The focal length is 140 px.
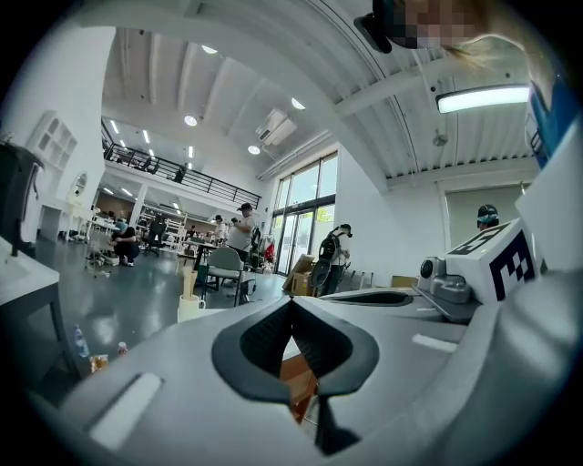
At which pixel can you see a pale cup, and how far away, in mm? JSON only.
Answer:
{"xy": [189, 309], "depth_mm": 440}

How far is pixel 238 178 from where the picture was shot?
21.416 ft

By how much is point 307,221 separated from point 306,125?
3.670 meters

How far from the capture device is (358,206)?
297.2cm

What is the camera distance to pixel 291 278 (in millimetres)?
3042

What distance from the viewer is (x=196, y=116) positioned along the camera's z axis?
440.9cm

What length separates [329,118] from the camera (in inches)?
50.69

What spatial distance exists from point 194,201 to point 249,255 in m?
4.958

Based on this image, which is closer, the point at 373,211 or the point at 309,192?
the point at 373,211

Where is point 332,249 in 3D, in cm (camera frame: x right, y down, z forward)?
(66.8, 32.5, 208.7)

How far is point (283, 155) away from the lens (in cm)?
567.1

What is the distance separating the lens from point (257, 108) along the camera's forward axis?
164.73 inches

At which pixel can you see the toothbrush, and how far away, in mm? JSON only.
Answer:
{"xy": [189, 280], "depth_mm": 496}

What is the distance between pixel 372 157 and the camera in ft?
6.232

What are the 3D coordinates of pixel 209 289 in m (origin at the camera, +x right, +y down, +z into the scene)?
(-1.364, 1.025, 2.009)

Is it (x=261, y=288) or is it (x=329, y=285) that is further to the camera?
(x=261, y=288)

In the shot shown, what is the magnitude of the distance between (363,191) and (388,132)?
162.4cm

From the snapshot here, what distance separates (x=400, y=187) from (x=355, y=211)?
1.091 metres

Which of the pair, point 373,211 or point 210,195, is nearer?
point 373,211
